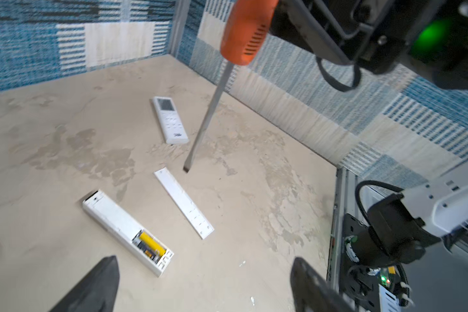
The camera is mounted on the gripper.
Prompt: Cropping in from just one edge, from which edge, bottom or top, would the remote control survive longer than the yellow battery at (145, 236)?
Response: Bottom.

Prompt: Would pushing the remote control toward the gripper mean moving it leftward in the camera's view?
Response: No.

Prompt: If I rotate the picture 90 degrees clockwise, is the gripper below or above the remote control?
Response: Below.

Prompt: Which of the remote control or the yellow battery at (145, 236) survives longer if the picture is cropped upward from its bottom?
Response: The remote control.

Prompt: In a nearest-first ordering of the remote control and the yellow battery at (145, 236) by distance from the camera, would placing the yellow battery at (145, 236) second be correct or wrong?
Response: Wrong.

